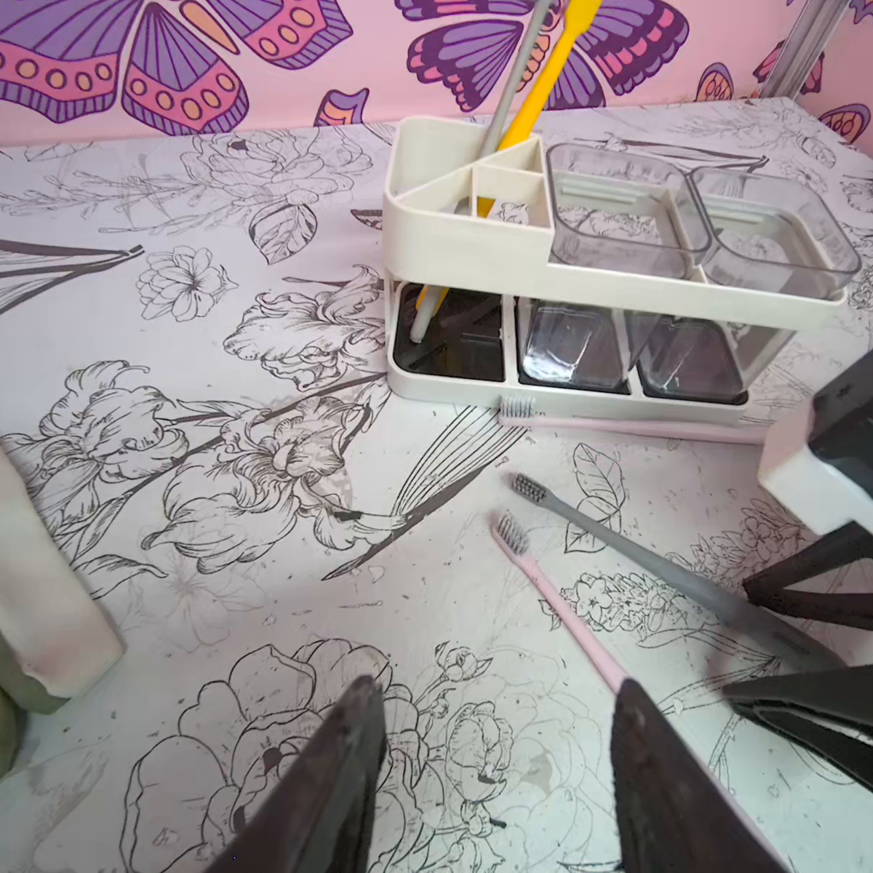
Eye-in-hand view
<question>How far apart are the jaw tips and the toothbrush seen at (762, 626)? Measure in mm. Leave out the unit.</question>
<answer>199</answer>
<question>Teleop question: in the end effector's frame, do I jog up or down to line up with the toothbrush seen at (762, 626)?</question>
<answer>down</answer>
